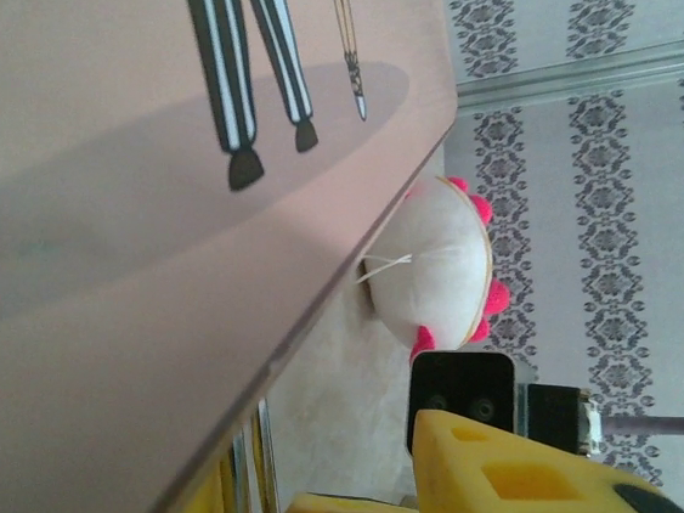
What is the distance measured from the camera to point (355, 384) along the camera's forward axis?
1.005 ft

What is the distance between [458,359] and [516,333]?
53.8cm

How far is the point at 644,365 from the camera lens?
61.5 cm

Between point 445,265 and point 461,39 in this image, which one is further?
point 461,39

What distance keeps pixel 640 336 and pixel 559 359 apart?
0.10 metres

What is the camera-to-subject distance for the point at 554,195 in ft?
2.27

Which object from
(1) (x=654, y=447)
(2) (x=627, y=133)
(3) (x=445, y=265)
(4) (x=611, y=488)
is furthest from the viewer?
(2) (x=627, y=133)

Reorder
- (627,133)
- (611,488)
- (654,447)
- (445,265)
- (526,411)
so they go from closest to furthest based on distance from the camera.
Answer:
(611,488) → (526,411) → (445,265) → (654,447) → (627,133)

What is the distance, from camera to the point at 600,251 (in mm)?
657

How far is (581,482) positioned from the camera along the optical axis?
0.07 m

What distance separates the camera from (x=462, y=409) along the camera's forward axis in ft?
0.58

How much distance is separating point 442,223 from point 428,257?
2.3cm

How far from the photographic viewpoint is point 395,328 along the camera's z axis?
0.31 metres

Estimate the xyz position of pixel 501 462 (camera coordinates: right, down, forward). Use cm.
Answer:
(2.4, 3.1, 7.2)

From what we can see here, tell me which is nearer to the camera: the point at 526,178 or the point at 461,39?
the point at 461,39

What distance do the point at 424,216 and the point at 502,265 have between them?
447mm

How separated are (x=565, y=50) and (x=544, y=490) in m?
0.72

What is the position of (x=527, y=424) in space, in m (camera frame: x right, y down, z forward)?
(0.065, 0.059, 0.170)

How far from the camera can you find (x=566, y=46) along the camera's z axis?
25.55 inches

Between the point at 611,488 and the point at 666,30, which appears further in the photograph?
the point at 666,30

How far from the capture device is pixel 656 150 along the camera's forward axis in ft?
2.14

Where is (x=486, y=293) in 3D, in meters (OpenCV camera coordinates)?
(0.093, 0.024, 0.311)
